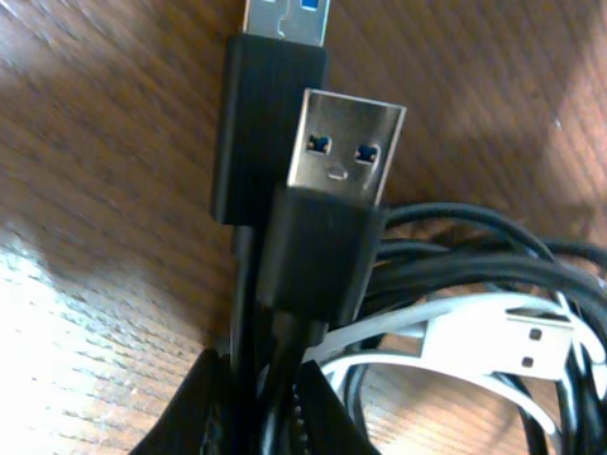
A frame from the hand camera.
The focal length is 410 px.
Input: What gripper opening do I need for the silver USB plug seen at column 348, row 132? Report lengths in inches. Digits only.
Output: 0.5
